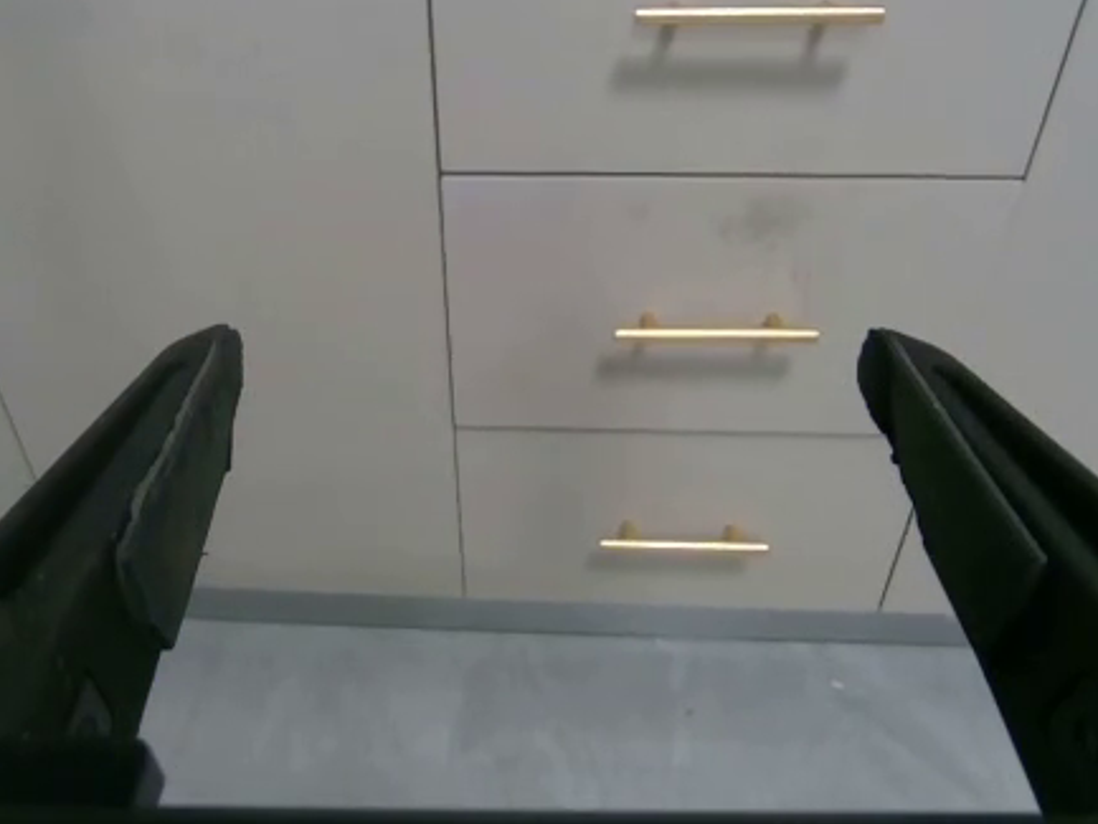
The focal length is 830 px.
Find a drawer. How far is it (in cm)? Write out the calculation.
Position in the image: (581, 92)
Endpoints: (434, 46), (1066, 46)
Apparent size = 1066 - 434 = 632 px
Physical size ≈ 39.4 cm
Distance = focal length * physical size / apparent size = 830 * 39.4 / 632 = 51.7 cm
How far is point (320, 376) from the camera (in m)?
0.680
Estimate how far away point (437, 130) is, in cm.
56.0
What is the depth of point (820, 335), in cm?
61.7
